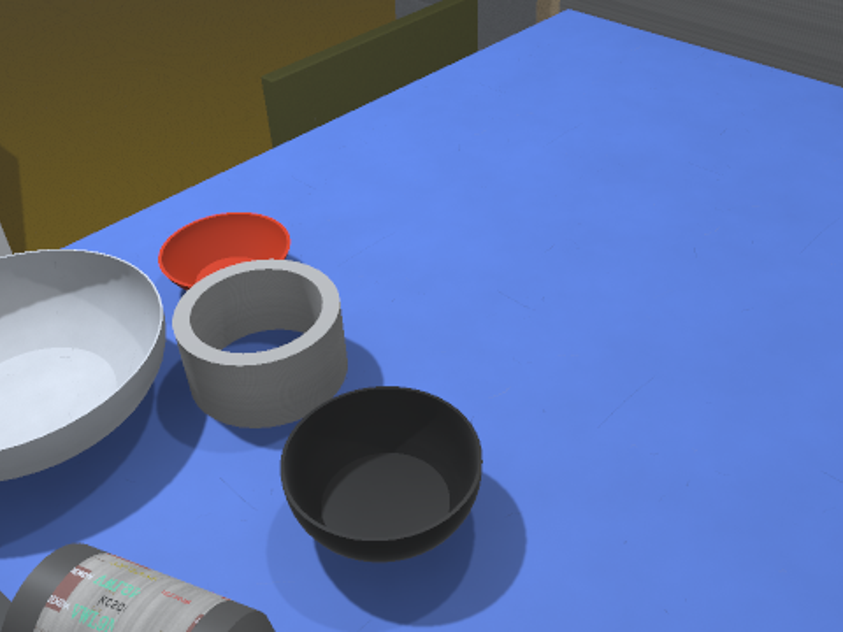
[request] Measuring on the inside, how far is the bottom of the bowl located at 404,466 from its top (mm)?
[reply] 34 millimetres
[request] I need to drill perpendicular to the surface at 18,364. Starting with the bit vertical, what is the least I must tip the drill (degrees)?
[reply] 1°
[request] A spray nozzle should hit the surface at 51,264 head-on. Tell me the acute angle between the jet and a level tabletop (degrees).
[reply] 7°
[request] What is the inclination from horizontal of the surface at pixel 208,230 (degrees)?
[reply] 57°
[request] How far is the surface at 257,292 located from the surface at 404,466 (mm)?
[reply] 153 millimetres
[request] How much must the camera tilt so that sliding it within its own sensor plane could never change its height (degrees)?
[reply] 50°
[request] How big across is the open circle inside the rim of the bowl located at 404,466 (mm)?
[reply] 93 millimetres
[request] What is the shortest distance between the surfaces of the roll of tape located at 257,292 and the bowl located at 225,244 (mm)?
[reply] 6 millimetres
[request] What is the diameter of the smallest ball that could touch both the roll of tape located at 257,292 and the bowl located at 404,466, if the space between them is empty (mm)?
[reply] 33 millimetres
